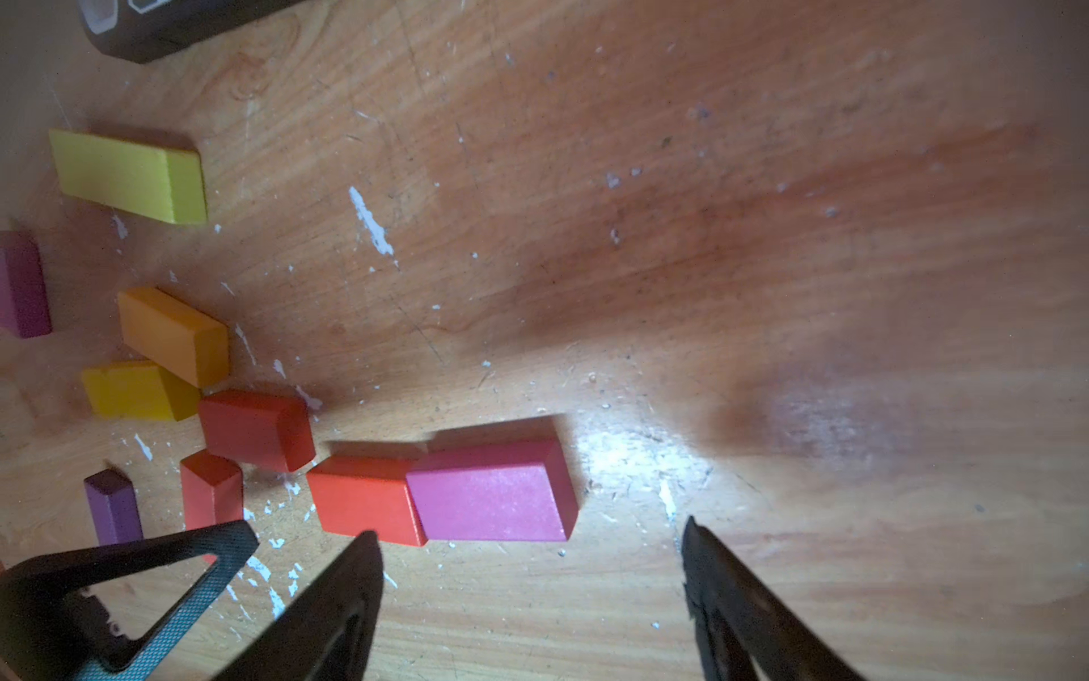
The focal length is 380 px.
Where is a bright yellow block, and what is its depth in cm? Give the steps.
Pixel: (130, 176)
Edge pixels: (122, 209), (133, 142)
Apparent size = √((133 − 122)² + (209 − 142)²) = 68 px
Physical size ≈ 3.1 cm
Distance = focal length × physical size / apparent size = 380 × 3.1 / 68 = 17.3 cm
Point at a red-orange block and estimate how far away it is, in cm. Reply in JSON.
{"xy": [255, 427], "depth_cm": 17.8}
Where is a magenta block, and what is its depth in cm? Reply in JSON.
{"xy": [497, 492], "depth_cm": 13.3}
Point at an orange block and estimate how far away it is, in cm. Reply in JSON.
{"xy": [357, 488], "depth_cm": 16.1}
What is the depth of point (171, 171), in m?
0.16
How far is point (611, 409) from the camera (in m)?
0.13
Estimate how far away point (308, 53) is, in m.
0.14
